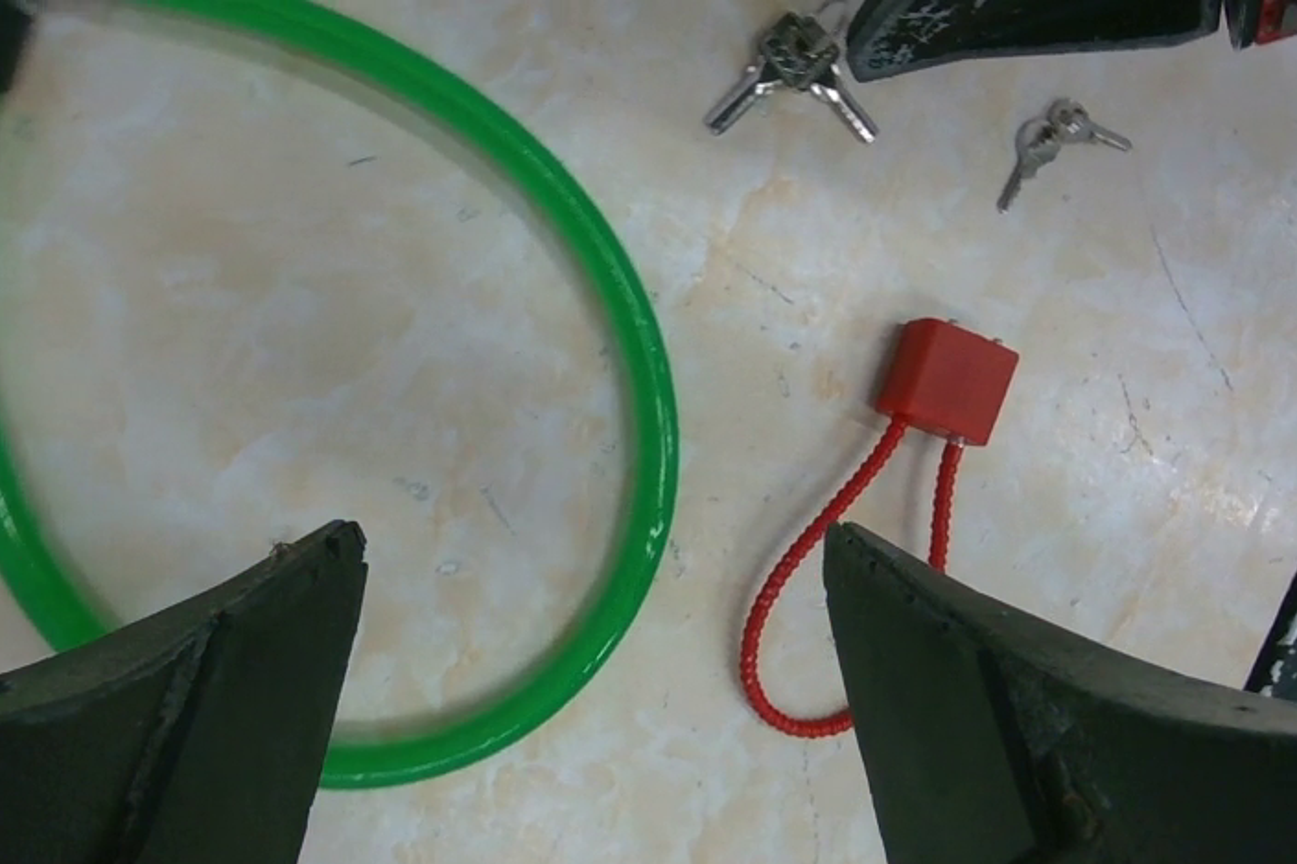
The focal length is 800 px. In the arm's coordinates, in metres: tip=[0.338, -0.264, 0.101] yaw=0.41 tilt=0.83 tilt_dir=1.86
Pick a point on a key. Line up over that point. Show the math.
Key: pixel (1036, 133)
Going straight down, the gripper lands at: (551, 493)
Offset right in the image ~ 0.158 m
Offset up in the image ~ 0.116 m
Image right, in the arm's axes = (cos(yaw), sin(yaw)) = (cos(0.41), sin(0.41)) = (0.917, 0.399)
Image up, in the arm's axes = (-sin(yaw), cos(yaw)) = (-0.399, 0.917)
Move = offset right * image right + offset up * image up = 0.158 * (0.917, 0.399) + 0.116 * (-0.399, 0.917) = (0.099, 0.169) m
New position = tip + move = (0.338, -0.264) + (0.099, 0.169) = (0.437, -0.095) m
Length of the move = sqrt(0.099**2 + 0.169**2) = 0.196 m
Already lined up (within 0.02 m)? 0.196 >= 0.02, so no
